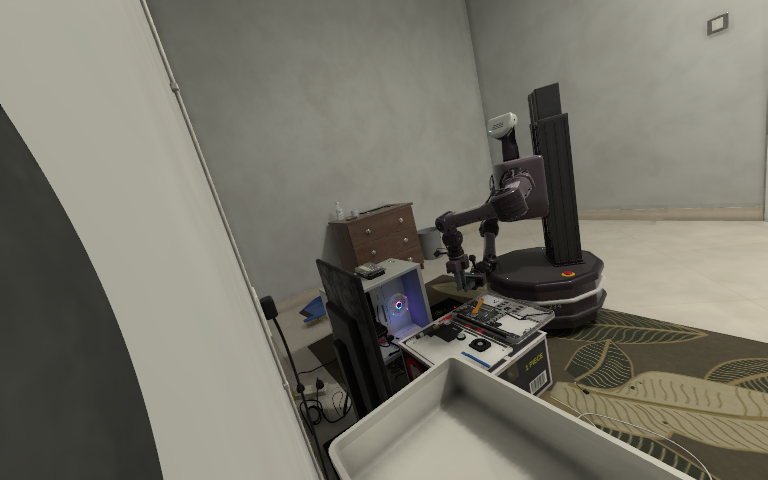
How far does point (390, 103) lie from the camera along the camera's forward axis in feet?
8.846

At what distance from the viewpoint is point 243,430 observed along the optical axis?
0.112 feet

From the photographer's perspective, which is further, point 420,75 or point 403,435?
point 420,75

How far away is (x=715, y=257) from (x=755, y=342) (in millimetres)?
819

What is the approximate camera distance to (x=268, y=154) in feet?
7.248

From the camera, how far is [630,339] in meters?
1.129

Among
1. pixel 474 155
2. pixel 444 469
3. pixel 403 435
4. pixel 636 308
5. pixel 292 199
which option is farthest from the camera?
pixel 474 155

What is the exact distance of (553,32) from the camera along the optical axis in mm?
2461

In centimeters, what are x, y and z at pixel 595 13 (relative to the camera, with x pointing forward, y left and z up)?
(219.0, -163.2, 174.8)

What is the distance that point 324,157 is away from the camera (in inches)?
95.44

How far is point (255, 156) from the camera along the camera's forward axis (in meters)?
2.166

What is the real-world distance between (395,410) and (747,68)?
9.240ft

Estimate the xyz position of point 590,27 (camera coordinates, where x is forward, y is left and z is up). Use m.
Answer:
(2.242, -1.631, 1.678)

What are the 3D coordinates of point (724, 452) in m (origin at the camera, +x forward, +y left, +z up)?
(0.702, -0.841, -0.525)

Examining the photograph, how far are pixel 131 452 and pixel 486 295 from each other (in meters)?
1.284

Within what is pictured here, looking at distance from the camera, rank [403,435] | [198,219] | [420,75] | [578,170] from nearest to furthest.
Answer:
[198,219]
[403,435]
[578,170]
[420,75]

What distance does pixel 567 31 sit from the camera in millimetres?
2375

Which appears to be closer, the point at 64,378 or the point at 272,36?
the point at 64,378

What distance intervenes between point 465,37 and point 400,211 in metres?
2.239

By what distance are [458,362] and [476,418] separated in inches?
2.70

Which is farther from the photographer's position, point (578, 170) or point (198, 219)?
point (578, 170)

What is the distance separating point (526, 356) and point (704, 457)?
1.401 feet

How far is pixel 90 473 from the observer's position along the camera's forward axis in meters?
0.156
